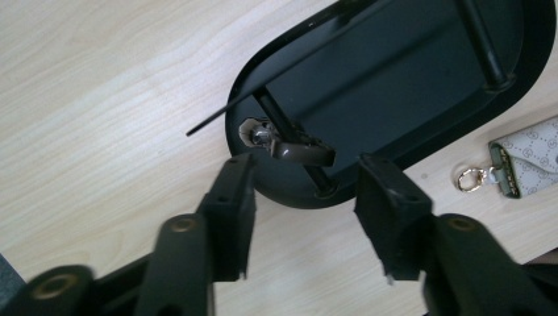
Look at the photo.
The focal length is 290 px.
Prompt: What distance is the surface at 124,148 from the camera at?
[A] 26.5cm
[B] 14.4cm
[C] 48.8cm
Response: A

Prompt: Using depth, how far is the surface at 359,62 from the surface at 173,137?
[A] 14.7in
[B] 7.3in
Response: B

